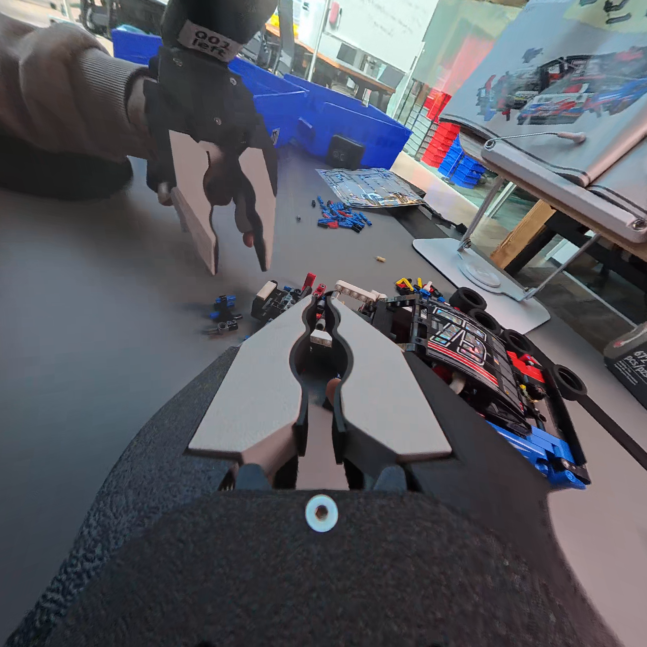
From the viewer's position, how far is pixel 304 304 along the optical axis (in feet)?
0.399

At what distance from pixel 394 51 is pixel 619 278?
3453 millimetres

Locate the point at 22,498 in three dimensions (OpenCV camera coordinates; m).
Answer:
(-0.140, 0.082, 0.127)

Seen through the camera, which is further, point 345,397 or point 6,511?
point 6,511

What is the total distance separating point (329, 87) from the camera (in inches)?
124.28

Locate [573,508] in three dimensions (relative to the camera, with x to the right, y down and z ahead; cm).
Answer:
(20.3, 15.0, 22.0)

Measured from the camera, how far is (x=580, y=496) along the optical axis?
23.1 centimetres

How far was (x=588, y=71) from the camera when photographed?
314 millimetres

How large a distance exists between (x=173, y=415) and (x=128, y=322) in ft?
0.561

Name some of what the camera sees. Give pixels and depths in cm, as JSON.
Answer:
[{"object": "metal stand", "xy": [483, 276], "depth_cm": 45.0}, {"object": "sub-assembly", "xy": [224, 315], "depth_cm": 22.7}, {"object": "sheet", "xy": [371, 189], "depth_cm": 55.4}, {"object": "instruction booklet", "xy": [560, 87], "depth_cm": 32.8}, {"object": "car", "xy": [455, 343], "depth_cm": 19.8}]

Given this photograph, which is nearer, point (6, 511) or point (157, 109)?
point (6, 511)

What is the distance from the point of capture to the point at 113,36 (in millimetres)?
371

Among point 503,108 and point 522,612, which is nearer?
point 522,612

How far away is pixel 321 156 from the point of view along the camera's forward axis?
25.48 inches

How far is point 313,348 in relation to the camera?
214 mm

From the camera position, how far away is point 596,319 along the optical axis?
2469mm

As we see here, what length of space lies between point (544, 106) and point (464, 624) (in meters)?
0.499

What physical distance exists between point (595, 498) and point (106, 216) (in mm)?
522
